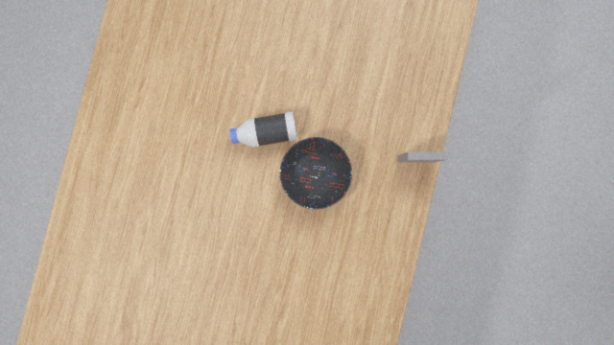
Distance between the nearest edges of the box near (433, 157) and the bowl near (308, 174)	9.8 cm
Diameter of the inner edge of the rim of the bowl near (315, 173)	13.4 cm
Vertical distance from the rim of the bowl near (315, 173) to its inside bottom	4.7 cm
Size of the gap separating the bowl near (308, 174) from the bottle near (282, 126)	0.9 cm
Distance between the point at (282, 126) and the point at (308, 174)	11.6 cm
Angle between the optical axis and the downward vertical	2°
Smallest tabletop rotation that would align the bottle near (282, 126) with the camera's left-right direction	10°
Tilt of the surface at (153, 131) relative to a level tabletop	0°
